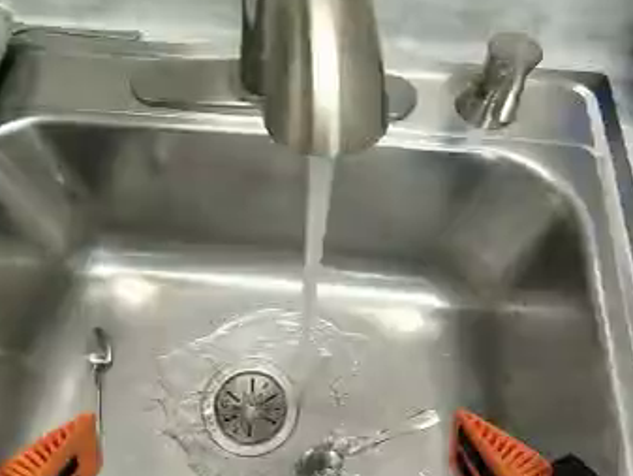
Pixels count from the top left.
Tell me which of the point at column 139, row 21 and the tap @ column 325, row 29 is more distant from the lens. I'd go with the point at column 139, row 21.
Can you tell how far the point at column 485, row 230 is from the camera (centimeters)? Depth: 46.2 centimeters.
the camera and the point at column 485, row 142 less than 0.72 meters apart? Yes.
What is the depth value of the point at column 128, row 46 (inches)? The camera is 18.1 inches from the point at column 128, row 46.
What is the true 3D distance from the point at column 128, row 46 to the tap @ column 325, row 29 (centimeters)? Just about 35.1 centimeters.
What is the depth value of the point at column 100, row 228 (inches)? It's roughly 20.2 inches from the lens.
